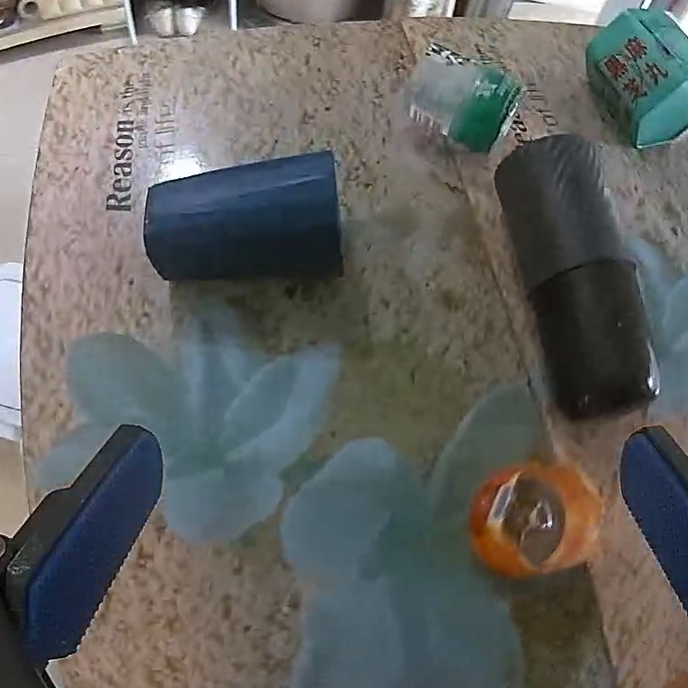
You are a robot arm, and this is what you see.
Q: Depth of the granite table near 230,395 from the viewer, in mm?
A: About 313 mm
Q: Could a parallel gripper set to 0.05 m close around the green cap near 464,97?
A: No
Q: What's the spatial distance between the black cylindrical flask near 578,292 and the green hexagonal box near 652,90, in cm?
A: About 21.8 cm
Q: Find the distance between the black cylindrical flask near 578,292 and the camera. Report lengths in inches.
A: About 12.2 in
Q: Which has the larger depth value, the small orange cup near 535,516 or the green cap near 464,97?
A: The green cap
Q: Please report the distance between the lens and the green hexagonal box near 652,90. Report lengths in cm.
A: About 40.8 cm
